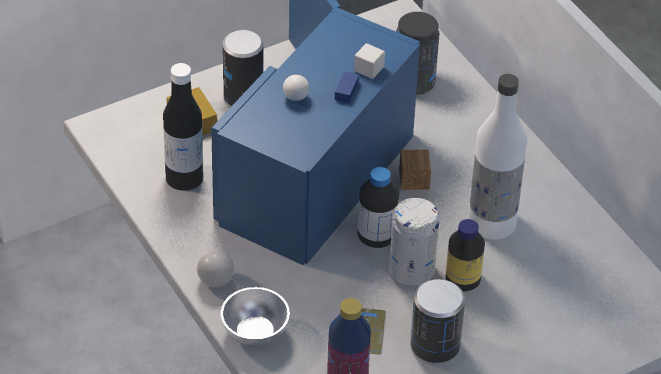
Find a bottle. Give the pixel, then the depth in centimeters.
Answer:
(499, 165), 314.8 centimeters

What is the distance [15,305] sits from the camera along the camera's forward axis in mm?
3954

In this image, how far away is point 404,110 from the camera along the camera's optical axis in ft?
10.94

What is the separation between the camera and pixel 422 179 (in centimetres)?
331.9

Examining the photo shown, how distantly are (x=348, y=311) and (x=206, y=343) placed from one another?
3.331ft

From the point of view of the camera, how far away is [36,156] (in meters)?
3.96

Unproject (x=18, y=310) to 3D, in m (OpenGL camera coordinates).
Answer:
(-0.587, -0.232, -3.946)

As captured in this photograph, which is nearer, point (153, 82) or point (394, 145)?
point (394, 145)

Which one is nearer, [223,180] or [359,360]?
[359,360]

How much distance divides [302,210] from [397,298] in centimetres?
19.9

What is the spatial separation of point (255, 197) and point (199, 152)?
15.8 centimetres

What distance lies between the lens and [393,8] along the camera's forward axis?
3.64 meters

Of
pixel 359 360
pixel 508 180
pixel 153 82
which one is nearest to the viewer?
pixel 359 360

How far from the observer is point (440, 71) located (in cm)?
353.3

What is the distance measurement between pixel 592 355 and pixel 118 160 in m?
0.82

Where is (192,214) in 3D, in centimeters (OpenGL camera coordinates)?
(-21.5, -4.3, -328.5)

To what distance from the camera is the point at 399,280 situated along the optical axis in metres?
3.18

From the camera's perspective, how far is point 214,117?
133.62 inches
